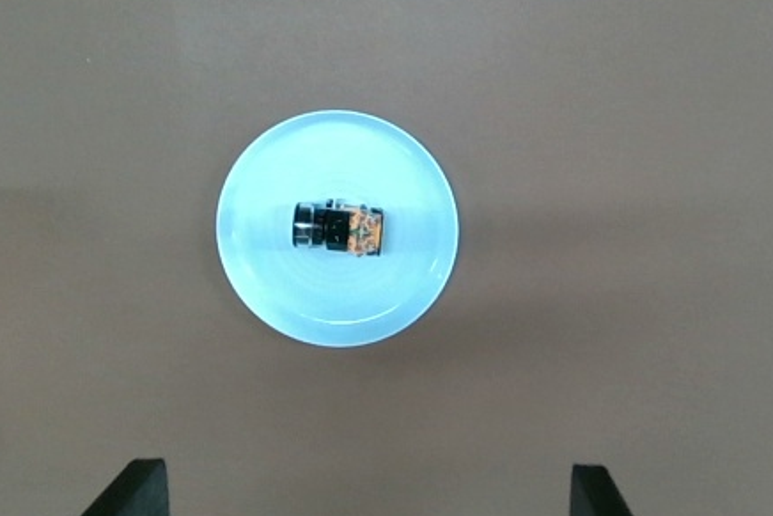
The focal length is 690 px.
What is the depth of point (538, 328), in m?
0.562
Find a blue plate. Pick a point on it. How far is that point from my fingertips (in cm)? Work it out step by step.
Where the fingertips would meet: at (376, 481), depth ≈ 16.4 cm
Blue plate: at (323, 298), depth ≈ 54.7 cm
Forward = object depth − fingertip depth = 54.7 − 16.4 = 38.3 cm
Right of the fingertips ≈ -6.7 cm
Down from the fingertips ≈ -0.6 cm
Distance = √(forward² + right² + down²) = √(38.3² + (-6.7)² + (-0.6)²) = 38.9 cm
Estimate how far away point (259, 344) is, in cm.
55.8
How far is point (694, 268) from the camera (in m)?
0.556
